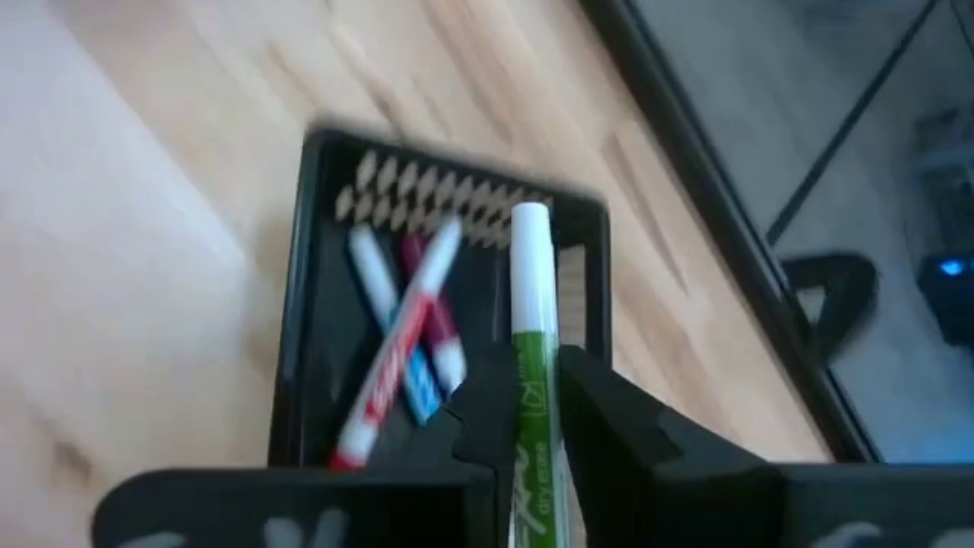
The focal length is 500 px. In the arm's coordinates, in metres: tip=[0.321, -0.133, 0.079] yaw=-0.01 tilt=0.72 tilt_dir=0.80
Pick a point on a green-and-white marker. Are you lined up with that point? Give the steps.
Green-and-white marker: at (528, 328)
Spot straight below the gripper: (417, 354)
Error right in the picture ≈ -0.006 m (as if seen from straight overhead; perspective puts the point's pixel right of the landing spot)
Error up in the picture ≈ 0.007 m
Picture right, in the arm's axes = (cos(yaw), sin(yaw)) = (cos(-0.01), sin(-0.01)) = (1.000, -0.010)
Picture up, in the arm's axes = (-sin(yaw), cos(yaw)) = (0.010, 1.000)
Move = error right × picture right + error up × picture up = -0.006 × (1.000, -0.010) + 0.007 × (0.010, 1.000) = (-0.006, 0.007) m
Goal = tip + move = (0.321, -0.133) + (-0.006, 0.007) = (0.315, -0.126) m
Distance to move = √((-0.006)² + 0.007²) = 0.009 m
Lined up (within 0.02 m)? 0.009 < 0.02, so yes
